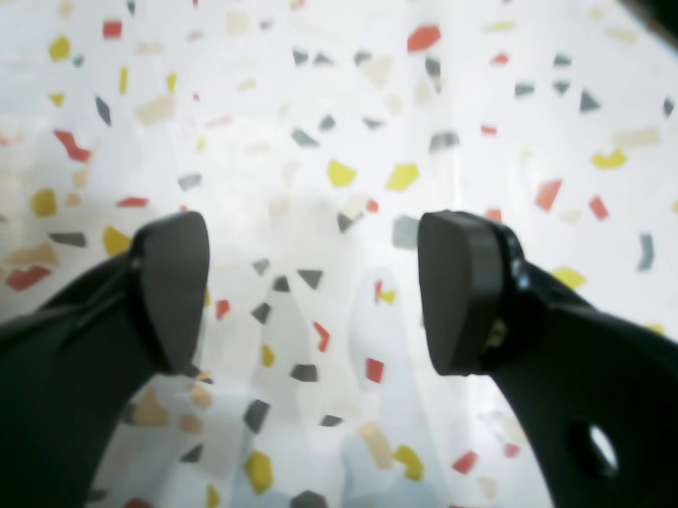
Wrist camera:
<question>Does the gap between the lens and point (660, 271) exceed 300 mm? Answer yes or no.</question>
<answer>no</answer>
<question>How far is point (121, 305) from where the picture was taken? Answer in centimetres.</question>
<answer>7.1 cm</answer>
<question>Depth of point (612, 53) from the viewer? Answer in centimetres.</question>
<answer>16.0 cm</answer>
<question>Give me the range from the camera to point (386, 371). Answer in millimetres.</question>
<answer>146 mm</answer>
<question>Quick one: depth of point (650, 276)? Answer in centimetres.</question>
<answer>14.7 cm</answer>
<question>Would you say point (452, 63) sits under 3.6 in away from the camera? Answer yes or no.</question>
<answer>no</answer>
